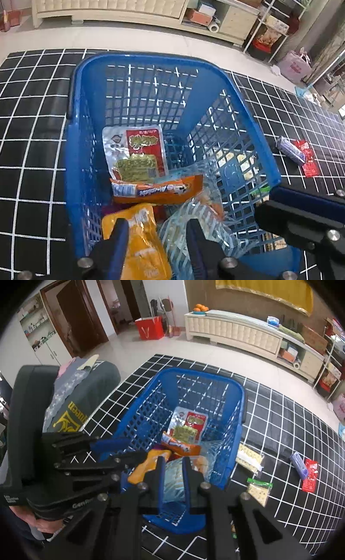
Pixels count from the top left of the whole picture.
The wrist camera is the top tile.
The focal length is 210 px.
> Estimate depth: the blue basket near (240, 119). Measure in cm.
21.6 cm.
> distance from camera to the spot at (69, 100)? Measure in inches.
6.1 in.
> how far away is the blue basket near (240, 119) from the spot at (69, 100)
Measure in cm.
17.1 cm.
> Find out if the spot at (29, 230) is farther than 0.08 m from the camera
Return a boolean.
True
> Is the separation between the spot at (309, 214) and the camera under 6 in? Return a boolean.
True
